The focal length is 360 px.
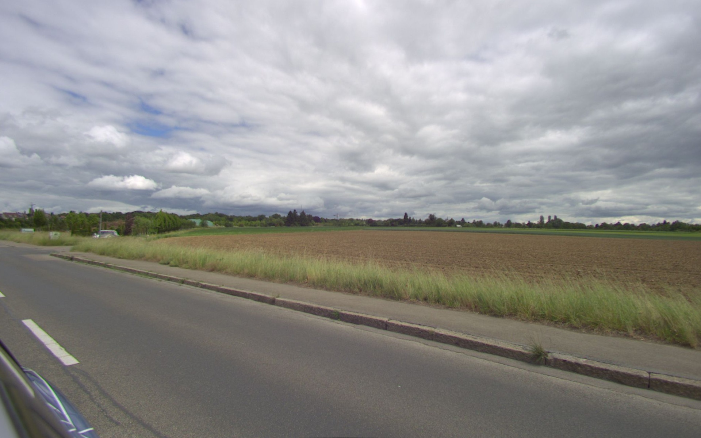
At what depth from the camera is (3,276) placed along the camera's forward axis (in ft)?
37.8

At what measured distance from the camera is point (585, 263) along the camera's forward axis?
2840 cm

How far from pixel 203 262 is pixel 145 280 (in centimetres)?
264

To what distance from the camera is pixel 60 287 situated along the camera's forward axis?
949 centimetres

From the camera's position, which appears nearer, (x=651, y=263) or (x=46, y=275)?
(x=46, y=275)

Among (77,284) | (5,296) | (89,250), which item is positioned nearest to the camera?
(5,296)

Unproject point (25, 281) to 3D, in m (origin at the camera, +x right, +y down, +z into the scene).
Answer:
(-9.29, 1.79, 10.57)

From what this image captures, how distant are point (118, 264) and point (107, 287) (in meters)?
6.30

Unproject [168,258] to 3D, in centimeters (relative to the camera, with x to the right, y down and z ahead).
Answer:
(-748, 167, 1540)

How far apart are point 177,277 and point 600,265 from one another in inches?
1145

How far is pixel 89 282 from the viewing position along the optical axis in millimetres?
10533

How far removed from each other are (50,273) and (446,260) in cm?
2550

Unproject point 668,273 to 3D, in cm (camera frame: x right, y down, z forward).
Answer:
(2048, 342, 2308)

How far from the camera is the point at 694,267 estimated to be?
86.9ft

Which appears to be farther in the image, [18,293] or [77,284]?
[77,284]

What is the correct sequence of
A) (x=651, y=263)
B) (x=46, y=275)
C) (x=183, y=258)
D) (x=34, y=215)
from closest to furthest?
1. (x=46, y=275)
2. (x=183, y=258)
3. (x=651, y=263)
4. (x=34, y=215)

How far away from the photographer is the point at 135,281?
35.6 feet

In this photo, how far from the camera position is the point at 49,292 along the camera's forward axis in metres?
8.52

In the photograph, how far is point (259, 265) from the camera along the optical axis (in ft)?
38.1

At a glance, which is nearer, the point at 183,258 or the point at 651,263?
the point at 183,258

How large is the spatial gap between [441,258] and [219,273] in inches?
888

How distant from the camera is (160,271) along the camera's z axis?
1285 cm

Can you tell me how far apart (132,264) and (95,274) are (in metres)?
2.65
